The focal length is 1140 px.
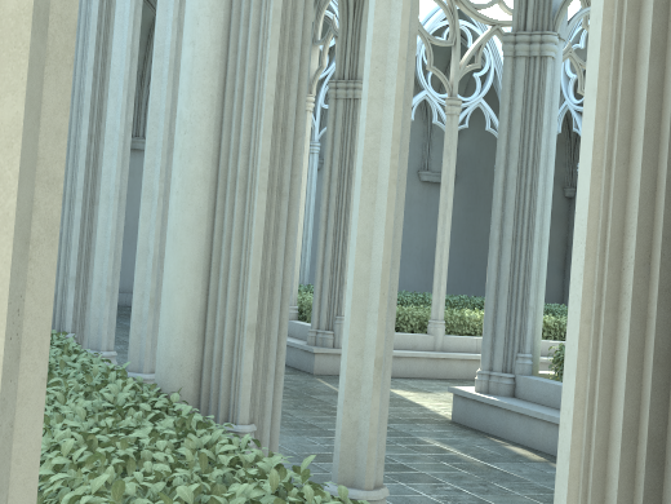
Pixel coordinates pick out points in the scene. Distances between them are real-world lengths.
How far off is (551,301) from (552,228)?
2.09m

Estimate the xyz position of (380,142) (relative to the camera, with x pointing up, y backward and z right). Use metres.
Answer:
(0.41, -4.24, 0.17)

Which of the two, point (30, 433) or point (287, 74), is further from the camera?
point (287, 74)

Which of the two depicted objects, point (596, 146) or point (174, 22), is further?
point (174, 22)

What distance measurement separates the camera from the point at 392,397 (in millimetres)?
13733

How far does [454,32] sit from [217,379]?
12061mm

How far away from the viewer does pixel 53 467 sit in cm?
388

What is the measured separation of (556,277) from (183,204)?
27907mm

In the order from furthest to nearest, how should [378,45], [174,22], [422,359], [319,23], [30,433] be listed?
[319,23] > [422,359] > [174,22] > [378,45] > [30,433]

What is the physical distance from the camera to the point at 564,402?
2.55 m

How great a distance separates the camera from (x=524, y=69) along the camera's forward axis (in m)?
11.7

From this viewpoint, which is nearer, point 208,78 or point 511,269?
point 208,78

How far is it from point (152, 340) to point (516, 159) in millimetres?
5521

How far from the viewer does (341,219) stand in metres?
15.9

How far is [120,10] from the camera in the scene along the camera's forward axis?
848 cm

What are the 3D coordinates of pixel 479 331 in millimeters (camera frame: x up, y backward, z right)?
(-1205, -17447, 2188)

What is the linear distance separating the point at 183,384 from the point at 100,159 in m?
4.80

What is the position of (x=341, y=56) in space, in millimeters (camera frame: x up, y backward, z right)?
(2749, -16032, 82)

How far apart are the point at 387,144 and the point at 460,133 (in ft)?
89.7

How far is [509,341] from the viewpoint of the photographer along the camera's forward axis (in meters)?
11.7

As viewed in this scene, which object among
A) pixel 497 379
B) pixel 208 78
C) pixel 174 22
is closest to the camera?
pixel 208 78

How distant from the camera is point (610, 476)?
2501 mm

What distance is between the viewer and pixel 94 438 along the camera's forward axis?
414 cm
